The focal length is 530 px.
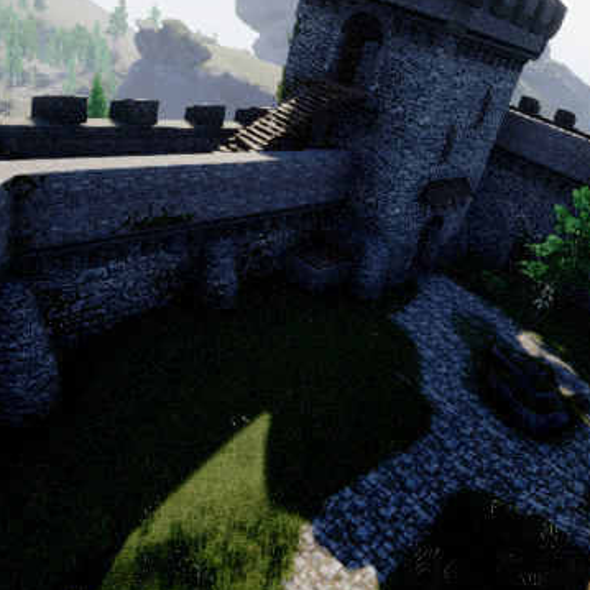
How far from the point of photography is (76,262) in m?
20.1

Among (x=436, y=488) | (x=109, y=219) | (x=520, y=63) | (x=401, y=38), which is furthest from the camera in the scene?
(x=520, y=63)

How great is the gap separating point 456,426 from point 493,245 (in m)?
21.5

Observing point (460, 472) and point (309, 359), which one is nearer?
point (460, 472)

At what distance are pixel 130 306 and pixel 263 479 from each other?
9650 mm

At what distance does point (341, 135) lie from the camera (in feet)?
93.1

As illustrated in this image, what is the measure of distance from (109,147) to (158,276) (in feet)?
18.3

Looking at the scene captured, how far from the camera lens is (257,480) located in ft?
56.6

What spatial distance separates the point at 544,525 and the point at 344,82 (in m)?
23.2

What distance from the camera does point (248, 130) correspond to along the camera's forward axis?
81.8ft

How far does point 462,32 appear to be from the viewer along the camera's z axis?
22.2 metres

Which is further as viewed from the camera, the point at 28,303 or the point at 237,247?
the point at 237,247

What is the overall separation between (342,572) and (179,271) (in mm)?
13955

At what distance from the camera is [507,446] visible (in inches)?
784

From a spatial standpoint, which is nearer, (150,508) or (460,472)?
(150,508)

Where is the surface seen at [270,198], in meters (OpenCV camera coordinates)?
(-0.99, -4.55, 24.61)

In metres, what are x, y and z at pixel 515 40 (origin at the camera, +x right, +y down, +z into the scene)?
(11.75, -13.64, 25.91)

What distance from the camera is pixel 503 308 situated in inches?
1215

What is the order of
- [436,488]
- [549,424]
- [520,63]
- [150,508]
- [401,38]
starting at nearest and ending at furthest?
1. [150,508]
2. [436,488]
3. [549,424]
4. [401,38]
5. [520,63]

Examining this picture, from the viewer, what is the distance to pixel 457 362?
81.4ft

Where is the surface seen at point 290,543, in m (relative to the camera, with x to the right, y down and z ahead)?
(-0.01, 7.02, 15.57)

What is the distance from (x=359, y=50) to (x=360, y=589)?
24.9 metres

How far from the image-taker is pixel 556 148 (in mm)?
32709
